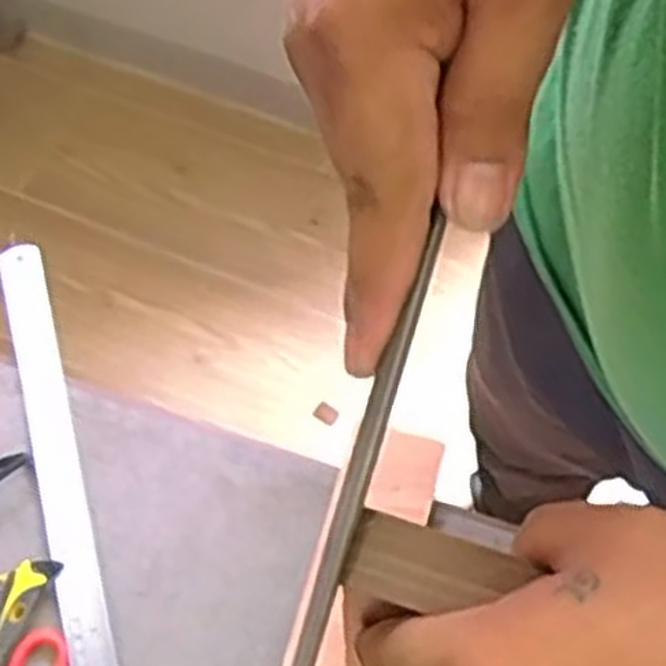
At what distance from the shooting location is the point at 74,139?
56.19 inches

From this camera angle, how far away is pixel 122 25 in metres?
1.528

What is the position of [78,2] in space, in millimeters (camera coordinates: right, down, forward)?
(-366, -476, 1483)

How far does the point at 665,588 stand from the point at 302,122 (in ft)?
4.125

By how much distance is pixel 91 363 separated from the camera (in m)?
1.282

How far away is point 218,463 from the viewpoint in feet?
2.128

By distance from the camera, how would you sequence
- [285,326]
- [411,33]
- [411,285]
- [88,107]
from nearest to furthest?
[411,33] → [411,285] → [285,326] → [88,107]

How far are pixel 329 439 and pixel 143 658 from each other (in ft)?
2.168

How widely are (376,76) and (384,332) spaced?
6.4cm

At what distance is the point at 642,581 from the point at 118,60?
4.557 feet

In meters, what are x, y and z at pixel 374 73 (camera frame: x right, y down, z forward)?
(0.010, -0.060, 0.241)

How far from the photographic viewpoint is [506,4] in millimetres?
242

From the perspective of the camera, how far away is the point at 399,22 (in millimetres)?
238

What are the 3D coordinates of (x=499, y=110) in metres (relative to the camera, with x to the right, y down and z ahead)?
(0.040, -0.054, 0.255)

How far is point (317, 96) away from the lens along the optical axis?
0.260 m

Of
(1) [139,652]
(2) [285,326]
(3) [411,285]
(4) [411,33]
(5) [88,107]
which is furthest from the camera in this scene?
(5) [88,107]

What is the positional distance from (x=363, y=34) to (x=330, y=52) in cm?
1.0

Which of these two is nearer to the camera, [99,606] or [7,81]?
[99,606]

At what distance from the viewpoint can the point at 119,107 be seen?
57.25 inches

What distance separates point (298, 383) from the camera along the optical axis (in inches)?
50.64

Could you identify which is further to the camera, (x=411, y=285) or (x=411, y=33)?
(x=411, y=285)

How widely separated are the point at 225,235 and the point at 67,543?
785 mm

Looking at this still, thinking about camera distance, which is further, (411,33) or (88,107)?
(88,107)
